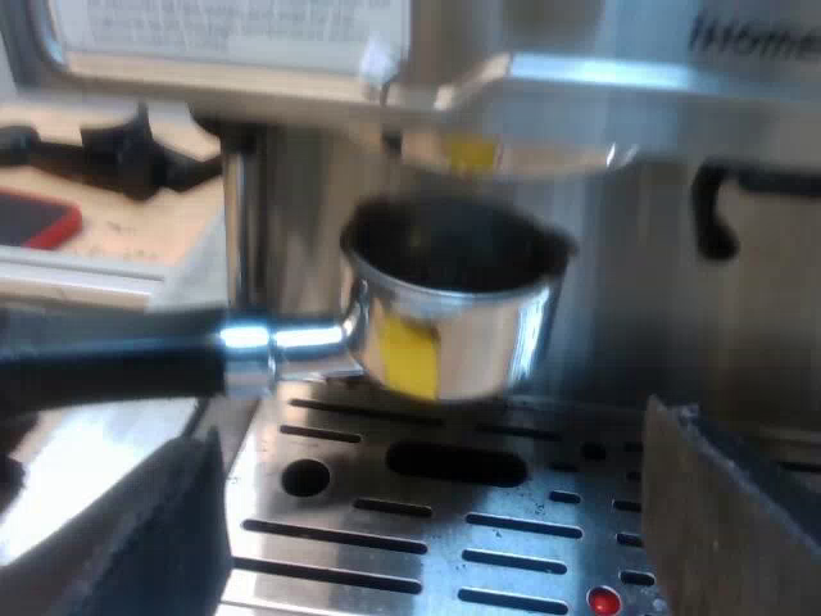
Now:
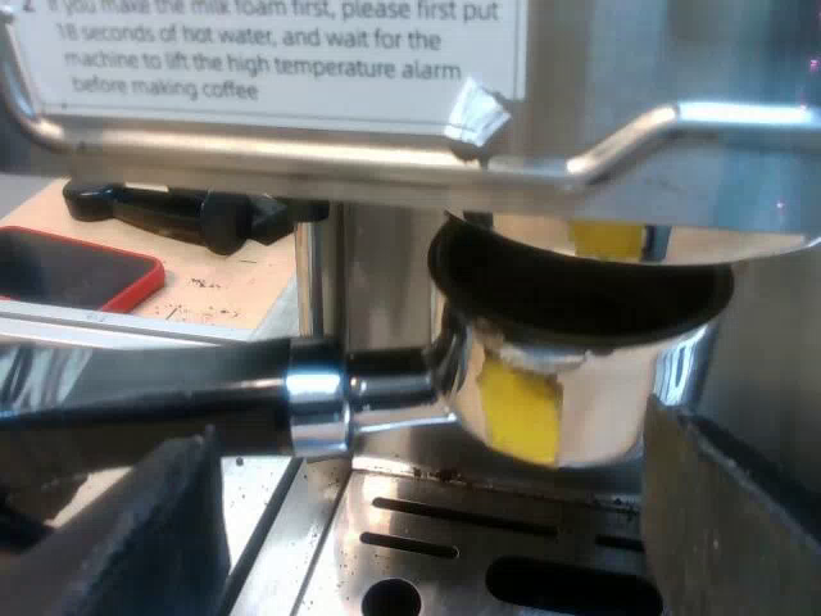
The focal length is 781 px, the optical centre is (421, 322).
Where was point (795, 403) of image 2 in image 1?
[630, 315]
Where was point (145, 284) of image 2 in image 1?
[63, 227]
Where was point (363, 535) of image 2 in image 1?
[281, 427]
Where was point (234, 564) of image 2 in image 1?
hidden
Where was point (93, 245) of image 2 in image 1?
[8, 188]
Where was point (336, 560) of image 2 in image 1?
[258, 446]
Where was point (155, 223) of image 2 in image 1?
[72, 172]
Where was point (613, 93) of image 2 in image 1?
[472, 44]
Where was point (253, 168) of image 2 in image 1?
[224, 87]
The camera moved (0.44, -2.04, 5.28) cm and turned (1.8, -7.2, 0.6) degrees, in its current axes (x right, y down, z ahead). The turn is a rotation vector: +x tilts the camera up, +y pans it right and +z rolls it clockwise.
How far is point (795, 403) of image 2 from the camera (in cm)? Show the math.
In image 1: (630, 315)
Lens distortion: small
Without the rotation = (630, 315) rotated by (-1.8, 7.2, -0.6) degrees = (740, 337)
Parallax in y = 337 - 403 = -66 px
Pixels from centre = 337 - 322 = 15 px
Depth = (focal length × move down - pixels from centre × move ahead) / parallax = (781 × (-2.04) - 15 × 5.28) / (-66) = (-1593.24 - 79.2) / (-66) = -1672.44 / (-66) = 25.3 cm
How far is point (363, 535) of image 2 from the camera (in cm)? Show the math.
In image 1: (281, 427)
Lens distortion: small
Without the rotation = (281, 427) rotated by (-1.8, 7.2, -0.6) degrees = (381, 451)
Parallax in y = 451 - 535 = -84 px
Pixels from centre = 451 - 322 = 129 px
Depth = (focal length × move down - pixels from centre × move ahead) / parallax = (781 × (-2.04) - 129 × 5.28) / (-84) = (-1593.24 - 681.12) / (-84) = -2274.36 / (-84) = 27.1 cm
